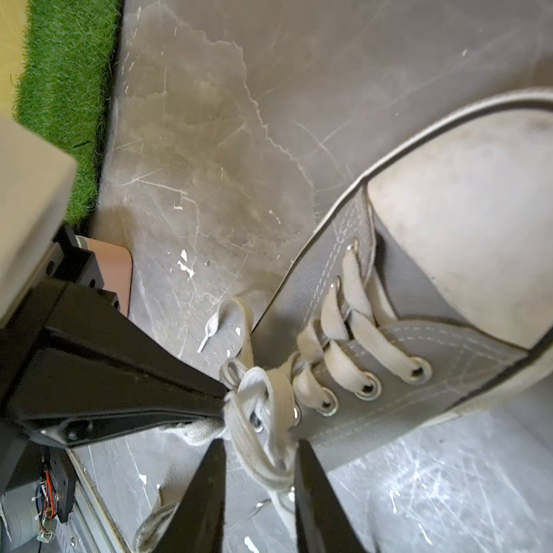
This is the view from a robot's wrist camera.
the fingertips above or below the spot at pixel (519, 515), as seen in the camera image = Above
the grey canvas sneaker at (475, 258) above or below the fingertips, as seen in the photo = Above
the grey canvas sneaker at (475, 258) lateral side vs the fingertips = Right
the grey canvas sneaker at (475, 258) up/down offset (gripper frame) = Up by 5.2 cm
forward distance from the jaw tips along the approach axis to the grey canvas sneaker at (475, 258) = 2.1 cm
